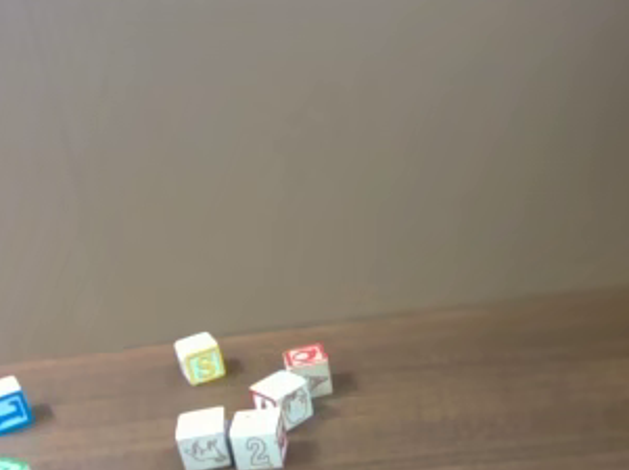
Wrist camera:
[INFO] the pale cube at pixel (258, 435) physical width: 35 mm
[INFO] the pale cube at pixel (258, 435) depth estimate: 432 mm
